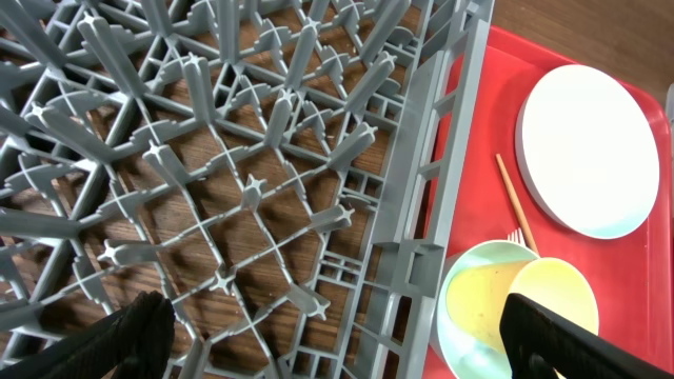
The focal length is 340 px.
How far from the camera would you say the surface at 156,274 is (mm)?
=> 244
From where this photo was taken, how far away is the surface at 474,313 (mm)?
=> 248
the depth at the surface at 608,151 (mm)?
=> 378
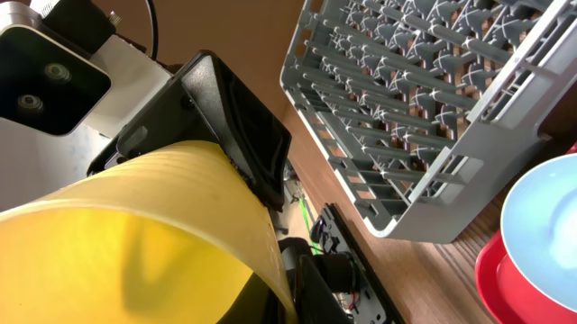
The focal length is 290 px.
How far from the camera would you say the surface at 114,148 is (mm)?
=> 164
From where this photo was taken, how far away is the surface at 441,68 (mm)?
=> 389
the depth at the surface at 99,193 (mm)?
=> 66
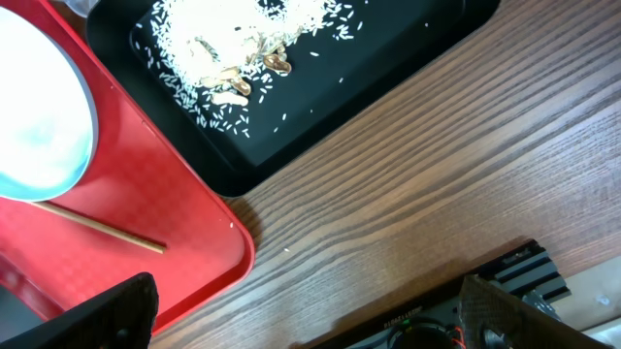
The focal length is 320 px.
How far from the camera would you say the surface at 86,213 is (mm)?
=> 347
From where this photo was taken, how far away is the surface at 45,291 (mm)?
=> 393
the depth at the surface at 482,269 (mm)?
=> 324
